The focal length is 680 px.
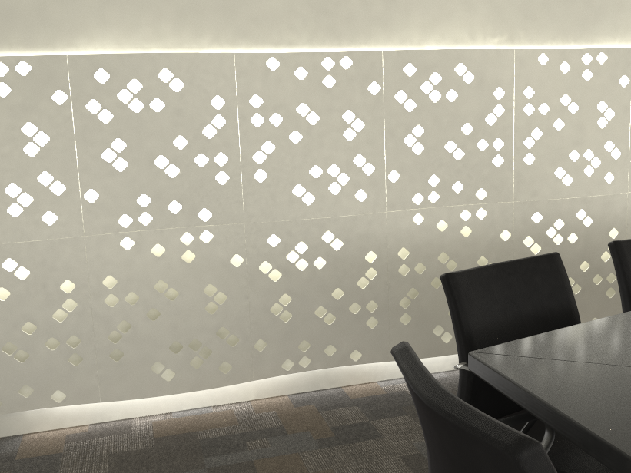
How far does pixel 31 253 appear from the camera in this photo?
246 centimetres

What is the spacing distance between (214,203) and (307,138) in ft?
1.47

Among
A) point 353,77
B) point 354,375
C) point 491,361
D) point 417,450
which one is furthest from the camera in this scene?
point 354,375

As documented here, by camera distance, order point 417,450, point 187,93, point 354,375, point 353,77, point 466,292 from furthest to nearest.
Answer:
point 354,375, point 353,77, point 187,93, point 417,450, point 466,292

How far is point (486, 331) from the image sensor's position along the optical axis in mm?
1712

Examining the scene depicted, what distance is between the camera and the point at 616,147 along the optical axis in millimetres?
3075

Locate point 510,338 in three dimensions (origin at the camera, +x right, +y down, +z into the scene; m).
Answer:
(0.51, 0.26, 1.76)

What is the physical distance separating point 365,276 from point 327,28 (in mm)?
1015

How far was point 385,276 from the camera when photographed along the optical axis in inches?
113

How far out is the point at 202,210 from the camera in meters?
2.68

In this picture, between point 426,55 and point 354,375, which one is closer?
point 426,55

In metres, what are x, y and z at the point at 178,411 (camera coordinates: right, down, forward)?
(-0.55, 0.71, 2.77)

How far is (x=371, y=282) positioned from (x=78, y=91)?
1360 mm

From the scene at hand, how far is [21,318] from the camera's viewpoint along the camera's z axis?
2.50 meters

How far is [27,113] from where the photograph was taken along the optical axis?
94.9 inches

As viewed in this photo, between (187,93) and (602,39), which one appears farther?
(602,39)

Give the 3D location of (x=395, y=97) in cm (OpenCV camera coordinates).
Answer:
(33, -58, 282)

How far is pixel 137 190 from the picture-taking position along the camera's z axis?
256cm

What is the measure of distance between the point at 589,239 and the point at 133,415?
84.1 inches

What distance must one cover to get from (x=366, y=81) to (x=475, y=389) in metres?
1.46

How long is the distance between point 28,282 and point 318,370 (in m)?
1.21

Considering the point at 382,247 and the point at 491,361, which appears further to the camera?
the point at 382,247

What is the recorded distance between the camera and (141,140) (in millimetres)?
2523
